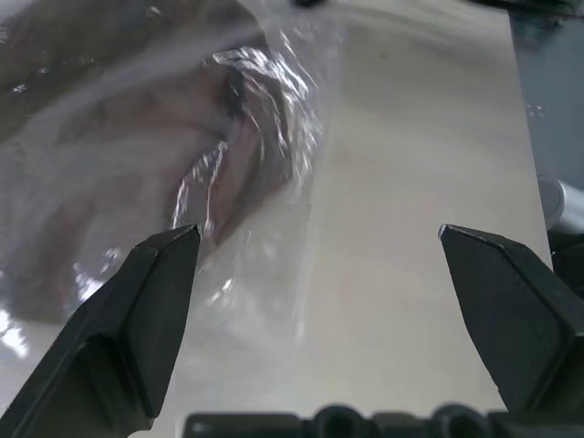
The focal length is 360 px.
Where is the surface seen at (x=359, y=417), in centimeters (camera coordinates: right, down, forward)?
(1.1, 3.3, 5.9)

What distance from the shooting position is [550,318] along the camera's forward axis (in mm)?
63

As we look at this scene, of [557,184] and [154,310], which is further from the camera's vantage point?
[557,184]

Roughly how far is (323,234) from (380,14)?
0.237 meters

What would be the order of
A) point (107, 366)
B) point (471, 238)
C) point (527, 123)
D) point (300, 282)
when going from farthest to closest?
point (527, 123) → point (300, 282) → point (471, 238) → point (107, 366)

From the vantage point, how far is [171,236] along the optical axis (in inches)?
3.46

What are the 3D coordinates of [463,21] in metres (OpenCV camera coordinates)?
(0.163, -0.189, 0.339)

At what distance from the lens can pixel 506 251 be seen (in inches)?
3.03

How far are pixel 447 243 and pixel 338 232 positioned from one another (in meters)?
0.108

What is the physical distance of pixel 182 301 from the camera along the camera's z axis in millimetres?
86

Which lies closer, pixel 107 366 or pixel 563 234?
pixel 107 366

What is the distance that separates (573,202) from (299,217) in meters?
0.383

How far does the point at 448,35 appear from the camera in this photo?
0.325 m

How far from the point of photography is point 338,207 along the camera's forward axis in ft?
0.708

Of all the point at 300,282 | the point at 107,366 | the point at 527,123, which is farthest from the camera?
the point at 527,123

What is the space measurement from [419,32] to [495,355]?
32.2cm

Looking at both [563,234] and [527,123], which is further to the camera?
[563,234]

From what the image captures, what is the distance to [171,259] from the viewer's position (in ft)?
0.258

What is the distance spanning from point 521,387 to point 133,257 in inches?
3.21

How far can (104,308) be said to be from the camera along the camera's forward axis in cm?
6.3

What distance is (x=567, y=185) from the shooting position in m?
0.419

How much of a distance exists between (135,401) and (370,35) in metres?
0.322

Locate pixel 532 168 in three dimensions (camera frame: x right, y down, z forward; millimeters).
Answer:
(177, -38, 262)
